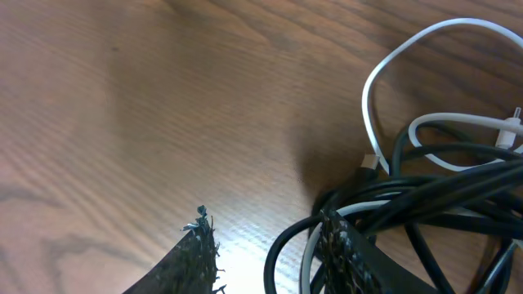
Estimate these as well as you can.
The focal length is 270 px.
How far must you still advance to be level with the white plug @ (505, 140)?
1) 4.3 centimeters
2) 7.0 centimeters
2) 7.0 centimeters
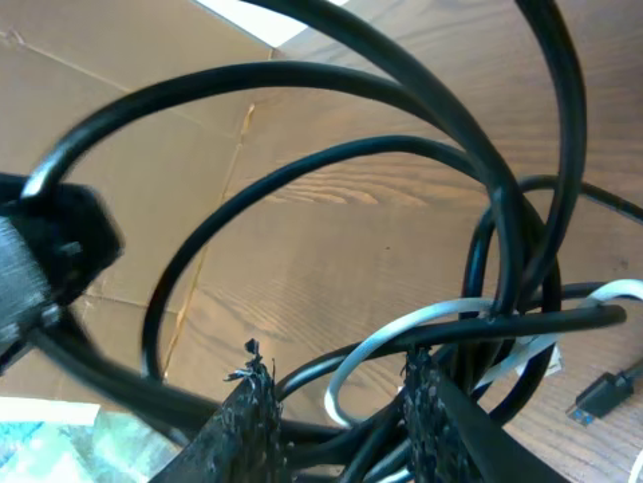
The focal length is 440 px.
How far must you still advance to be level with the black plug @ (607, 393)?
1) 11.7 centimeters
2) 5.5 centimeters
1) 11.7 centimeters
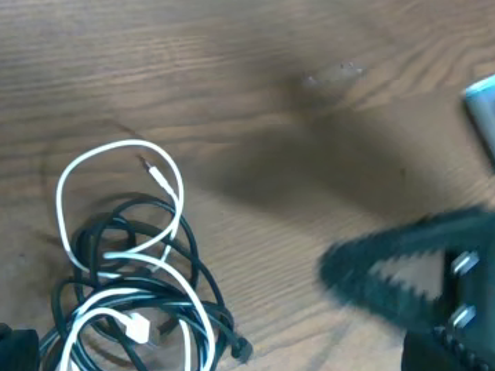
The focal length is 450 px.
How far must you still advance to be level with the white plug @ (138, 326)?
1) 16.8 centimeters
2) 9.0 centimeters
1) 16.8 centimeters
